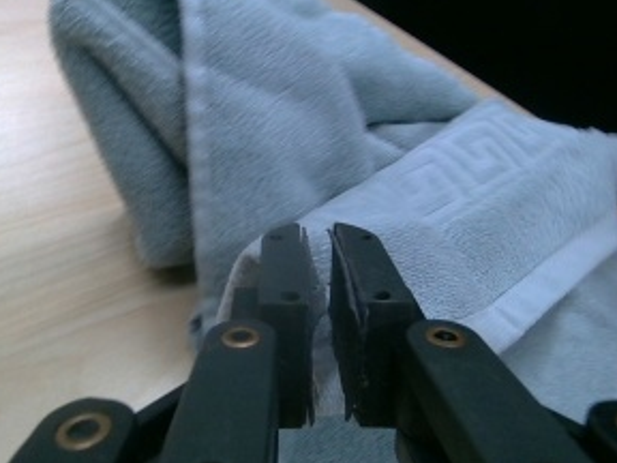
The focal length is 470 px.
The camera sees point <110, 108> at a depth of 14 centimetres.
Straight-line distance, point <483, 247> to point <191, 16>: 13 centimetres.
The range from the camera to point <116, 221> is 22 centimetres.
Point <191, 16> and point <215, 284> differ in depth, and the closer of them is point <191, 16>.
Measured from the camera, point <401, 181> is 19 centimetres away.
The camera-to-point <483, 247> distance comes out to 18 centimetres.
